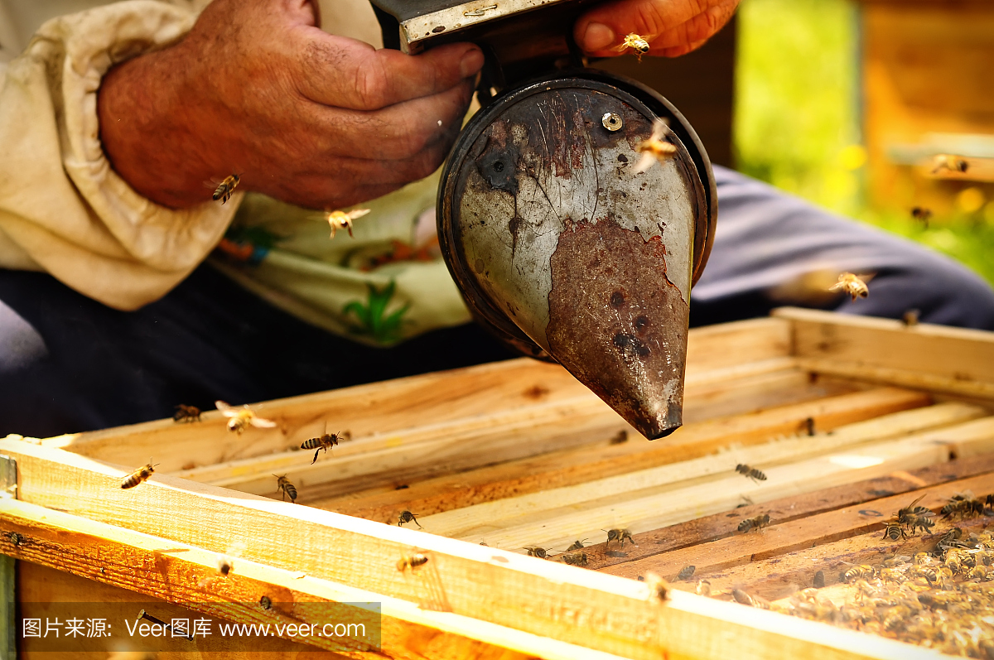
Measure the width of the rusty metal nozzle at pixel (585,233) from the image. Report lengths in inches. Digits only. 4
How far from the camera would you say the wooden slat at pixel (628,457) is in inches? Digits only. 22
